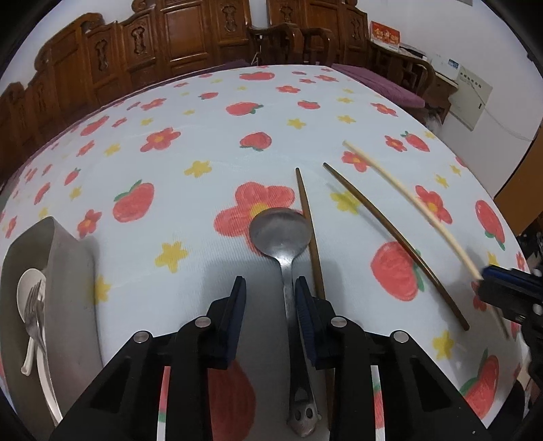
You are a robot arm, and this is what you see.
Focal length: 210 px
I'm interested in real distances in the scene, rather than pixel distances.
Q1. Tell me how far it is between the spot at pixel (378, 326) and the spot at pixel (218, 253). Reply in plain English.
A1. Taking depth into account, the spot at pixel (378, 326) and the spot at pixel (218, 253) are 12.2 centimetres apart.

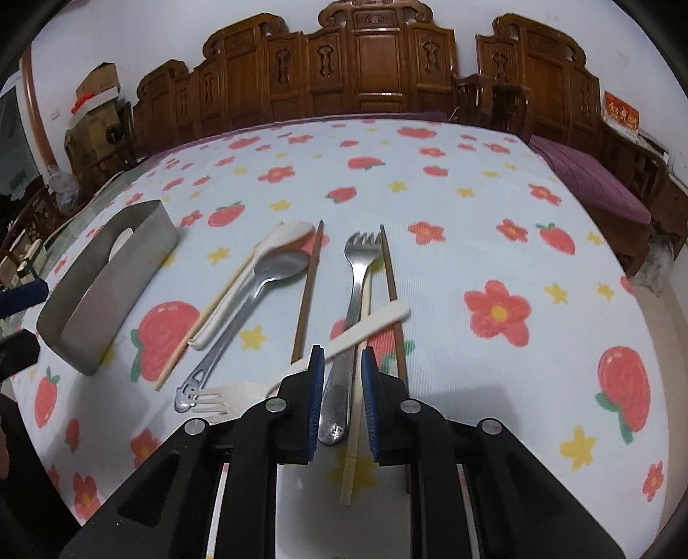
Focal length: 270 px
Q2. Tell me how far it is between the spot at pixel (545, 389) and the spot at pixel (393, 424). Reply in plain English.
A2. Taking depth into account, the spot at pixel (545, 389) and the spot at pixel (393, 424) are 12.6 centimetres apart.

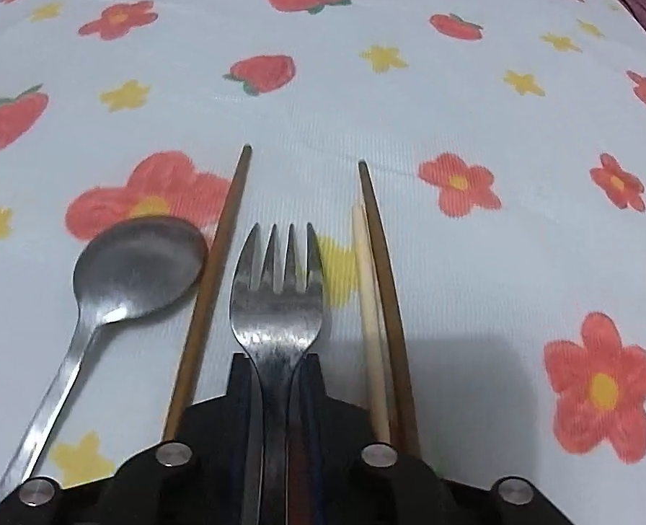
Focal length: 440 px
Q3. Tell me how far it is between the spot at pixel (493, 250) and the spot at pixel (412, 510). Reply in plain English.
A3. Taking depth into account, the spot at pixel (493, 250) and the spot at pixel (412, 510) are 11.5 centimetres apart.

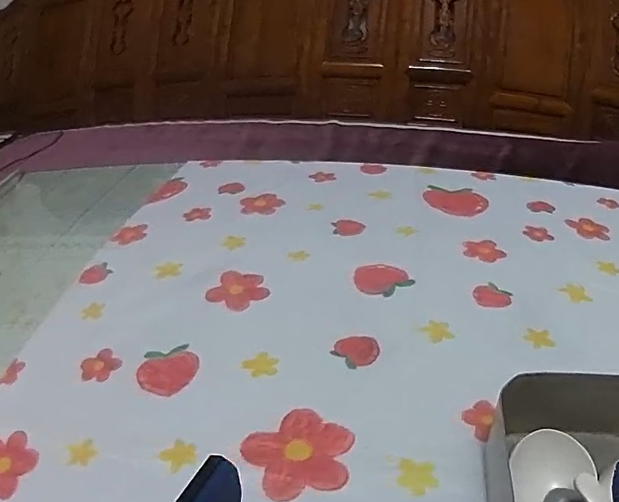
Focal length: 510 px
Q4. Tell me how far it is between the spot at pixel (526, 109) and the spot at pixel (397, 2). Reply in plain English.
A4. Taking depth into account, the spot at pixel (526, 109) and the spot at pixel (397, 2) are 44.1 centimetres apart.

